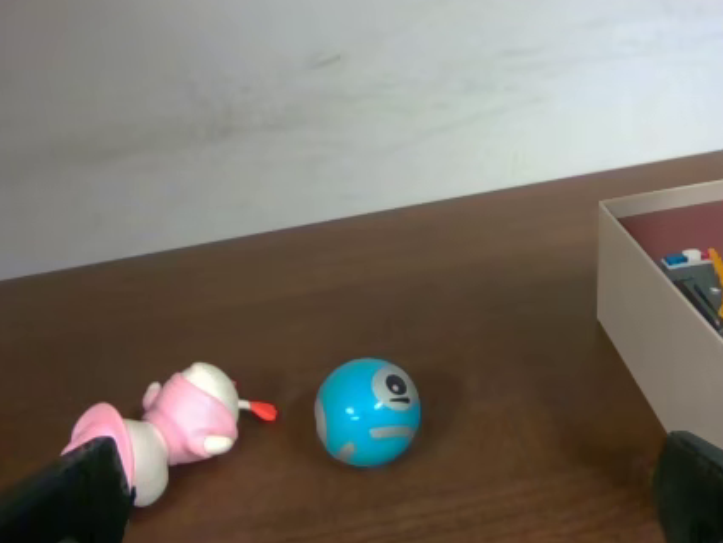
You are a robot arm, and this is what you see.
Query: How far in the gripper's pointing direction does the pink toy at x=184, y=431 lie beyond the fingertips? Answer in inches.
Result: About 6.9 in.
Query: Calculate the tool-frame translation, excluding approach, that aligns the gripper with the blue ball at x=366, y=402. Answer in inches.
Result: To center the blue ball at x=366, y=402 on the tool axis, the gripper moves 0.6 in to the left and 4.6 in down.
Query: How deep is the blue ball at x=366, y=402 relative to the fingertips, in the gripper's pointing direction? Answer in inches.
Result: Estimated 6.2 in.
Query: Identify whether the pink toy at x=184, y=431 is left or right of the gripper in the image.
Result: Pretty sure it's left.
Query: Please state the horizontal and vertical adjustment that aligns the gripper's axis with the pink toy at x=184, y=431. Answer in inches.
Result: The sideways and vertical offset from the gripper's axis to the pink toy at x=184, y=431 is 4.8 in to the left and 6.1 in down.
